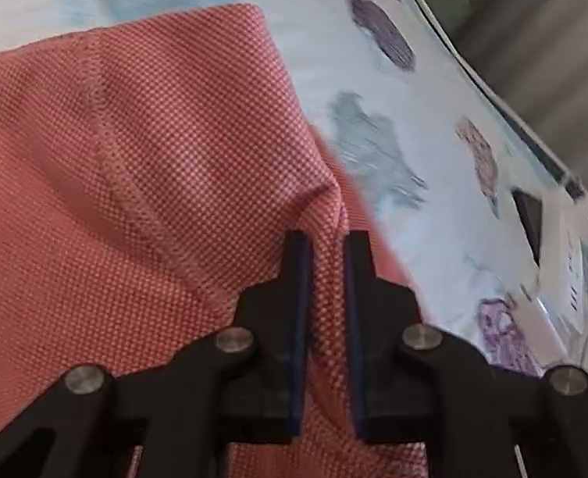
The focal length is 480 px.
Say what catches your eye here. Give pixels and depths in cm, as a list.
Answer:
- salmon-pink knit garment (96, 195): 13.6 cm

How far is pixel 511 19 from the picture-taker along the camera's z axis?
3.365 ft

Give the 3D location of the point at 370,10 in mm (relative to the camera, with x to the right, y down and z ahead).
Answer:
(89, -264, 508)

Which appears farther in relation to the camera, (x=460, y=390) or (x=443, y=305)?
(x=443, y=305)

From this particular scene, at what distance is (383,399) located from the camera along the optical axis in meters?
0.071

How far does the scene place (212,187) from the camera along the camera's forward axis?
0.436ft

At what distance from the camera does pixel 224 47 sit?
0.143m

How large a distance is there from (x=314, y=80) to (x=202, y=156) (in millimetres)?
215

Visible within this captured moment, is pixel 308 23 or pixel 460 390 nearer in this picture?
pixel 460 390

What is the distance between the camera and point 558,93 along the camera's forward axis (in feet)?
3.385

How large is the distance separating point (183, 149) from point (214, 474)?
0.098 metres

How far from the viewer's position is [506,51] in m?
1.079

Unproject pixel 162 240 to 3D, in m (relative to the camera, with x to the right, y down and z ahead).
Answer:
(-0.038, 0.001, 0.135)

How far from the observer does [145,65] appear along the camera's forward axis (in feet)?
0.457

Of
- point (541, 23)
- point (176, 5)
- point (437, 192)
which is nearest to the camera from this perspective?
point (176, 5)

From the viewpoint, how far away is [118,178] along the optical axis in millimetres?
134

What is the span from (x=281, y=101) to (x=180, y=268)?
5.7 centimetres

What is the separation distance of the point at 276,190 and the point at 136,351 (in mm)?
62
